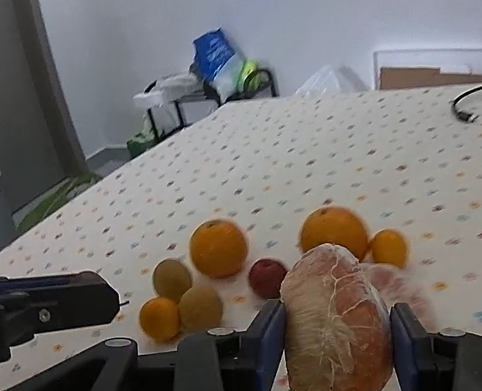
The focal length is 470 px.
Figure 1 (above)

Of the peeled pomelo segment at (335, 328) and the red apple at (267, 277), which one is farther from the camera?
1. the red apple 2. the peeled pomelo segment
1.
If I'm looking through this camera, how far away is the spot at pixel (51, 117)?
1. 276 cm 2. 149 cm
1.
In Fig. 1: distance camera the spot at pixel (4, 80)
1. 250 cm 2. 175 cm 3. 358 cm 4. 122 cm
1.
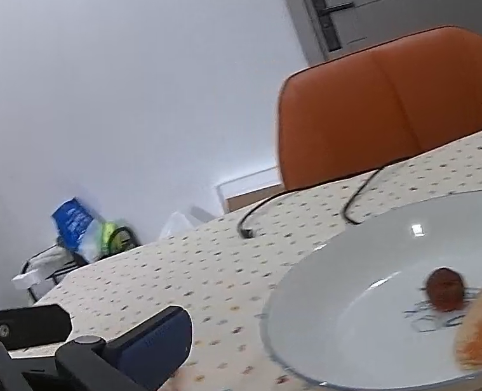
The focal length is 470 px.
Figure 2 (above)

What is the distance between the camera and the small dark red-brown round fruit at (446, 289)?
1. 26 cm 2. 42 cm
1.
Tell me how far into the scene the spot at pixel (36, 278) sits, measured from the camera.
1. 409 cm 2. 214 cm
2.
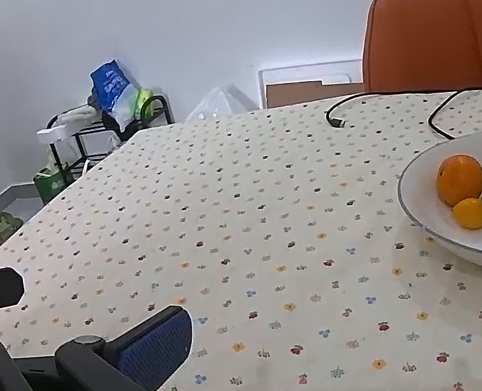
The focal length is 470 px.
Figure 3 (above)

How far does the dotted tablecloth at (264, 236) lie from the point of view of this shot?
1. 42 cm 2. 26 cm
1.
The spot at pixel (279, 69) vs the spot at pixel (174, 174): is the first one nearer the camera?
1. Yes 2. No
2.
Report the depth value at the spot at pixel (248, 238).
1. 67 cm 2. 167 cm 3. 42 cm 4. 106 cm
3.
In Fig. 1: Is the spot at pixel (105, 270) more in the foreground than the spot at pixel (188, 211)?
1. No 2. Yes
2.
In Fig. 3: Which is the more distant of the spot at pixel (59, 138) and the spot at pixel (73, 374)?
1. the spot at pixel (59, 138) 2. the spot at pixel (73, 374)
1.
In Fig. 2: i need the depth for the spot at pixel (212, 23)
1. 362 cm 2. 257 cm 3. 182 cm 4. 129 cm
3.
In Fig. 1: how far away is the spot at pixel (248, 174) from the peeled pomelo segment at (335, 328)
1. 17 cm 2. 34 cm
2.
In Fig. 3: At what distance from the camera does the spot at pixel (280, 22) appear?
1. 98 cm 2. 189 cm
2.
